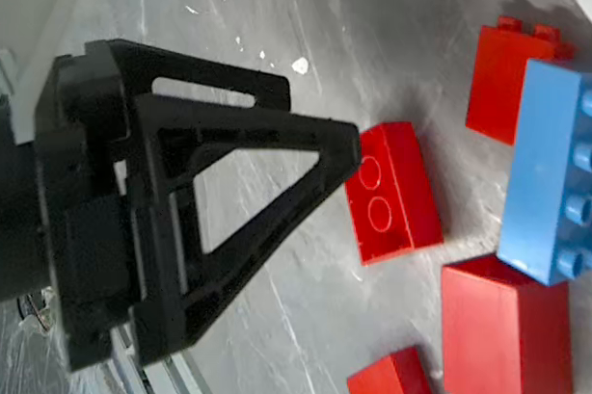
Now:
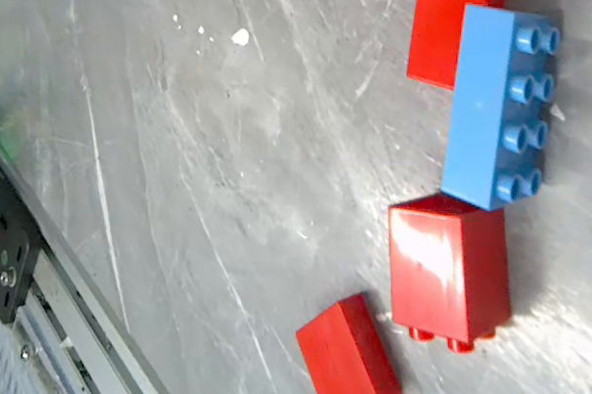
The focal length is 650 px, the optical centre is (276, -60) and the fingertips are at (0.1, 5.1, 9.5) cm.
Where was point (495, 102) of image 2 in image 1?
[557, 168]
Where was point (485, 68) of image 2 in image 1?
[547, 130]
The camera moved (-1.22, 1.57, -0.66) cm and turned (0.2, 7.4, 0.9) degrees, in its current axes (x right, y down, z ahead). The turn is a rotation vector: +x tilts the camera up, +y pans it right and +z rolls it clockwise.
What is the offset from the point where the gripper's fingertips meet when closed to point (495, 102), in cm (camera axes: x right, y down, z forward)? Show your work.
In image 1: (557, 168)
Lens distortion: small
With the camera's turn undone = (557, 168) rotated by (-0.2, -7.4, -0.9) degrees = (466, 156)
Disparity in y = 156 - 102 = 54 px
Pixels from centre = 156 - (-60) = 216 px
Depth = (focal length * move down - pixels from centre * move ahead) / disparity = (650 * 1.57 - 216 * (-0.66)) / 54 = (1020.5 - (-142.56)) / 54 = 1163.06 / 54 = 21.5 cm
Right of the camera ≈ 7.2 cm
Down from the camera ≈ 5.0 cm
From the fingertips = (right, down, depth) - fingertips = (7.2, 5.0, 21.5) - (0.1, 5.1, 9.5) = (7.1, -0.1, 12.0) cm
Is that point where the fingertips would close? no
